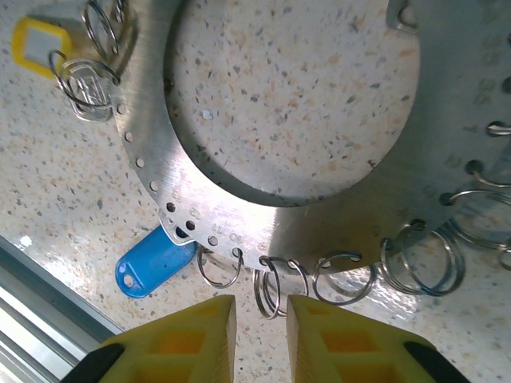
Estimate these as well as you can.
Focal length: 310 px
[request] which way does the yellow-tagged key at column 36, row 41 need to move to get to the blue-tagged key at column 156, row 262? left or right?
Options: right | left
[reply] right
[request] Would a 20 centimeters advance along the gripper axis leave the fingertips short of the level of the yellow-tagged key at column 36, row 41?
Options: No | Yes
[reply] No
[request] Taking the blue-tagged key at column 156, row 262 as the starting point, is the yellow-tagged key at column 36, row 41 up or down in the frame?
Options: down | up
[reply] up
